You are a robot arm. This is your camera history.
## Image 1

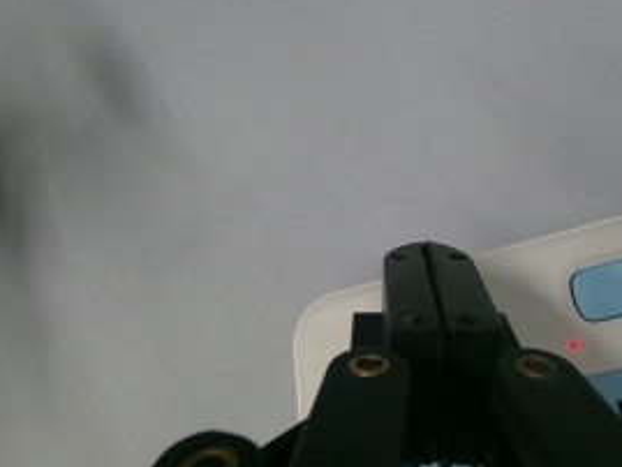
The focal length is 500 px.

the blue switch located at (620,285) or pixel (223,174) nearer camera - The blue switch located at (620,285)
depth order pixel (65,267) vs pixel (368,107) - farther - Pixel (65,267)
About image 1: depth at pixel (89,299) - 8 inches
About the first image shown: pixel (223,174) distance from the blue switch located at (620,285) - 6 inches
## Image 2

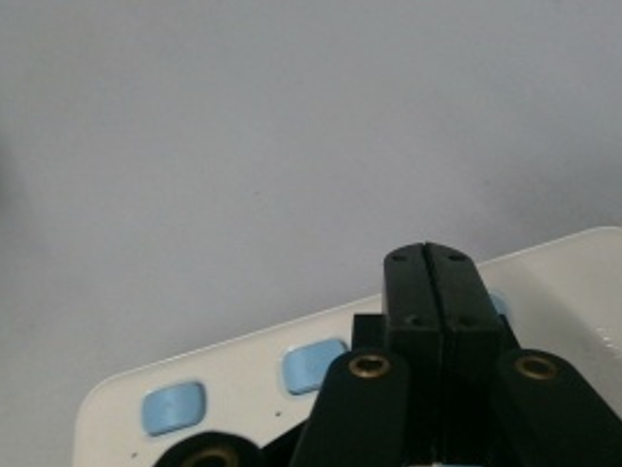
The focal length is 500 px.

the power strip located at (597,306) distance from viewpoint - 4 inches
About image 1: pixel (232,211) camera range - 7 inches
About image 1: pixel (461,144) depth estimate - 6 inches
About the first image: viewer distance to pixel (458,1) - 7 inches
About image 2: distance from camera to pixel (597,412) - 2 inches
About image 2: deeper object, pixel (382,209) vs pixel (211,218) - Pixel (211,218)
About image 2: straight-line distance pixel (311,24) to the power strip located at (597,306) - 7 inches
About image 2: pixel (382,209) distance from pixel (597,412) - 5 inches
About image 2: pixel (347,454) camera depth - 2 inches
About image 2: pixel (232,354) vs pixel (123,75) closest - Pixel (232,354)
